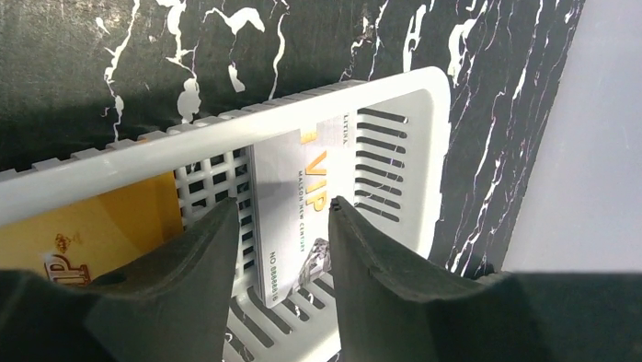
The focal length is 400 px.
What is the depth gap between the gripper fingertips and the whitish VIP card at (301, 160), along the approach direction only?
0.9 in in the pointing direction.
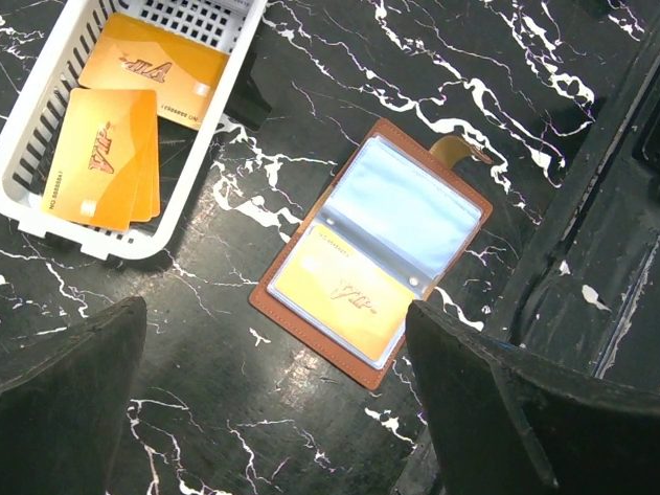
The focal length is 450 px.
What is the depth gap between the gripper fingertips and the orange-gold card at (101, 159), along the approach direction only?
5.8 in in the pointing direction.
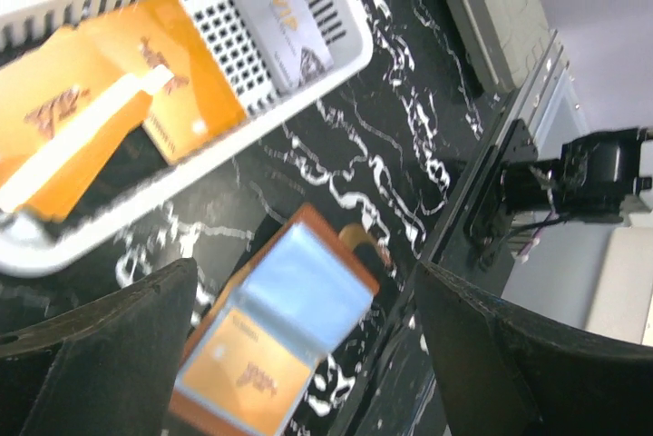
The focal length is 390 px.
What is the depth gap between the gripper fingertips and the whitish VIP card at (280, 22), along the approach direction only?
8.1 in in the pointing direction.
